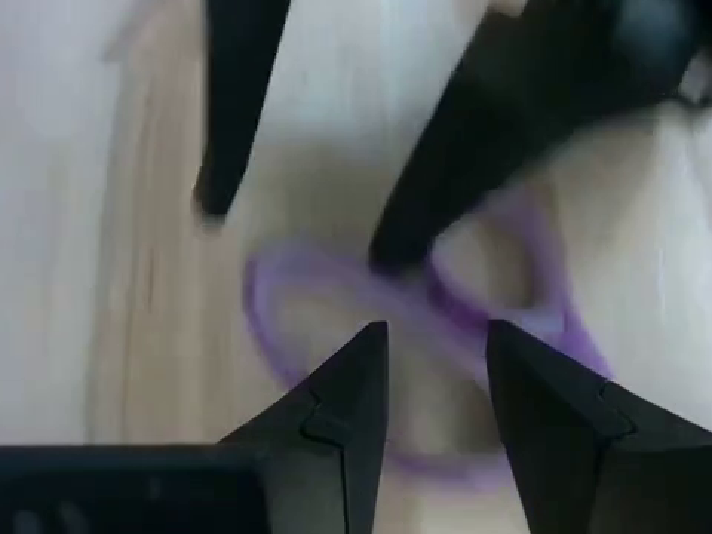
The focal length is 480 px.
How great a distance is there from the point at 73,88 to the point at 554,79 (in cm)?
13.2

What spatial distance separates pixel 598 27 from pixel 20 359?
0.147 metres

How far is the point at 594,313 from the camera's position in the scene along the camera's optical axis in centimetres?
12.4

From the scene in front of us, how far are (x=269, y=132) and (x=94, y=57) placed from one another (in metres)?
0.058

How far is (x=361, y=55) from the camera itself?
14.6 centimetres

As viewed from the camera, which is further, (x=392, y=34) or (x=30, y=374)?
(x=392, y=34)

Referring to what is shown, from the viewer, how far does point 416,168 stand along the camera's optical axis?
11.7 centimetres

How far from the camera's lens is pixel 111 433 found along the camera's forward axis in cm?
12.0

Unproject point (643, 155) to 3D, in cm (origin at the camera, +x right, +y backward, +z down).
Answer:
(8.5, -13.5, -3.3)

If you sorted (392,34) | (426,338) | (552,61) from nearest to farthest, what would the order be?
(552,61) < (426,338) < (392,34)

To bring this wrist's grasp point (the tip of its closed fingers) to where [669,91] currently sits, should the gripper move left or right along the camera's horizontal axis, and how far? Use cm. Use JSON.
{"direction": "right", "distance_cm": 3.6}

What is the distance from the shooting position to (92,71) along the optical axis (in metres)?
0.146

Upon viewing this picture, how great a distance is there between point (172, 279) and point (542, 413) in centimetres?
9.6

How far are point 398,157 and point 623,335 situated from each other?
0.256 ft

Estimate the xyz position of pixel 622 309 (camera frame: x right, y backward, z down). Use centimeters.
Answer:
(7.2, -12.4, 1.1)

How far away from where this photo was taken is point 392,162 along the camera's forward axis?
0.136 metres

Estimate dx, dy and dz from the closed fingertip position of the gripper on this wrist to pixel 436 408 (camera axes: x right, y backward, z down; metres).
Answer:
(0.000, -0.010, 0.017)

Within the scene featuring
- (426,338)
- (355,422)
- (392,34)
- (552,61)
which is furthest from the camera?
(392,34)

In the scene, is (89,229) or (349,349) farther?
(89,229)

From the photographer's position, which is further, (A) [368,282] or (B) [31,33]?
(B) [31,33]

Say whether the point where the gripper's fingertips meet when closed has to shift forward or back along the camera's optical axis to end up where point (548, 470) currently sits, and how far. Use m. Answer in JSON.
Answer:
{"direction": "back", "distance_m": 0.034}

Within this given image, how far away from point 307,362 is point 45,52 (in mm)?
120

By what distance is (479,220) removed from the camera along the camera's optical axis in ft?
0.429

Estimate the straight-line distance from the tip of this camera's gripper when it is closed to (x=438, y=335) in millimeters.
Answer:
12

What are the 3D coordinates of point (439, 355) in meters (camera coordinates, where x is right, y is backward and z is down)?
(0.022, -0.122, 0.022)

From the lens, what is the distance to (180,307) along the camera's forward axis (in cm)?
12.7

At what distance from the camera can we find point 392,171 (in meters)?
0.135
